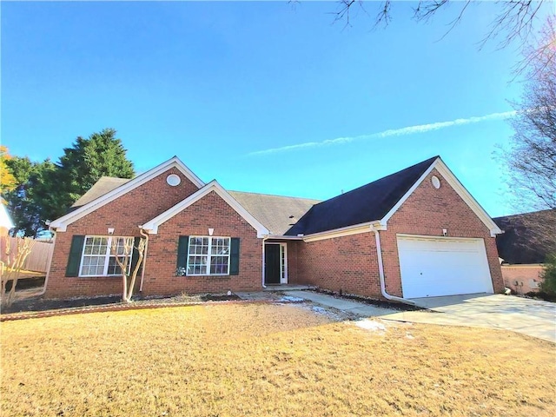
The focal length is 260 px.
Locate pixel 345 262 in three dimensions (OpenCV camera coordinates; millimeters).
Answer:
(3139, 2532, 11977)

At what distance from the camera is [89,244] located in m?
11.1

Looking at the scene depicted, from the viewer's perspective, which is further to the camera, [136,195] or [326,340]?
[136,195]

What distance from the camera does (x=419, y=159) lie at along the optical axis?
1421 cm

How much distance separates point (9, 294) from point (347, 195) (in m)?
15.6

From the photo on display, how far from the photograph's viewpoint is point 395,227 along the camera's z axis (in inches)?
425

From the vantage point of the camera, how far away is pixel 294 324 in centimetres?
642

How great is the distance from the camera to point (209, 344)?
4965mm

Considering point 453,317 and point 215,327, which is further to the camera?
point 453,317

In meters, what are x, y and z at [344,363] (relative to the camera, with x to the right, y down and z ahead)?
(1.10, 2.57, 4.25)

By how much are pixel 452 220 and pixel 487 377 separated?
33.3 ft

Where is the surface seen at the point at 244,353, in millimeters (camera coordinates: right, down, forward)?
(-594, 2567, 4559)

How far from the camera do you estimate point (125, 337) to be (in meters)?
5.27

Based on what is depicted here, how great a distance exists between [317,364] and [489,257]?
1329 cm

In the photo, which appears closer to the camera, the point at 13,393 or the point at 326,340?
the point at 13,393

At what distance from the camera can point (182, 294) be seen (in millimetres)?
10234

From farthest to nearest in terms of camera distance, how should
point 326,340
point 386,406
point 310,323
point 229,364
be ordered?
point 310,323, point 326,340, point 229,364, point 386,406

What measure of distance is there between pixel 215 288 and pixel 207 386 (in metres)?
7.98

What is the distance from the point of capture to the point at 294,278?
15477 millimetres

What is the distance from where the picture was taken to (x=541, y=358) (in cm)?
479

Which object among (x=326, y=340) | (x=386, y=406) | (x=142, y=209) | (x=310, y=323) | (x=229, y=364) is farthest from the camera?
(x=142, y=209)

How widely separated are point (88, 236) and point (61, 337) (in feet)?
23.2

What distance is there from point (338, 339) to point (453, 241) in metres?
10.2
